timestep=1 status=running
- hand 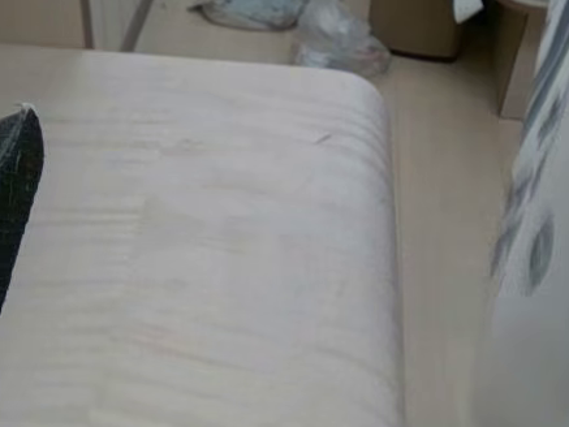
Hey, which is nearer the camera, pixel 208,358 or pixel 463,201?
Pixel 208,358.
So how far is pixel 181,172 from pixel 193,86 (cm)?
Roughly 7.8 centimeters.
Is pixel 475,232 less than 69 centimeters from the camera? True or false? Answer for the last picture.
False.
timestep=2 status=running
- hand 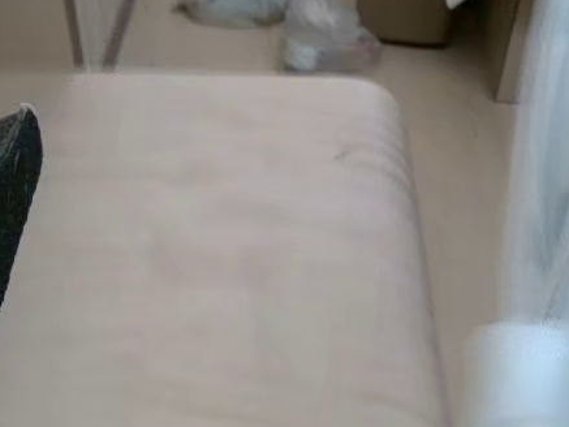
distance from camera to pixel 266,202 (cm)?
Roughly 41.3 centimeters.
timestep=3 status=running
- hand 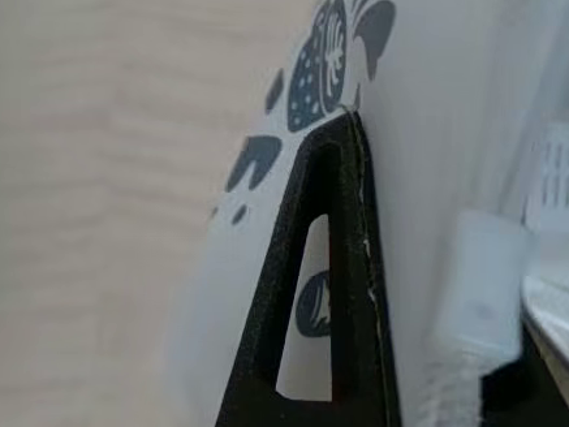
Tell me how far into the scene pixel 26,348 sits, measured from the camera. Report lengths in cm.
Roughly 30.2 centimeters.
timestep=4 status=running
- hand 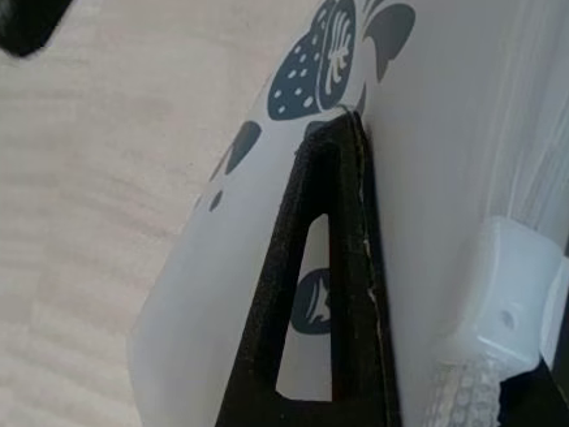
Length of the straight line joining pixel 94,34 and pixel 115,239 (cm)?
Roughly 6.8 centimeters.
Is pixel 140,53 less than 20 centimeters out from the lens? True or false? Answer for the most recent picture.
False.
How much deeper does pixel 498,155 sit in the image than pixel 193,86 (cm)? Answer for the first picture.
Roughly 114.0 centimeters.
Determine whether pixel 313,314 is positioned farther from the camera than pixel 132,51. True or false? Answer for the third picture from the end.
False.
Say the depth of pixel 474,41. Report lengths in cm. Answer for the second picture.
Roughly 183.2 centimeters.
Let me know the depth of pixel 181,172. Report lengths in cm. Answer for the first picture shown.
Roughly 44.8 centimeters.
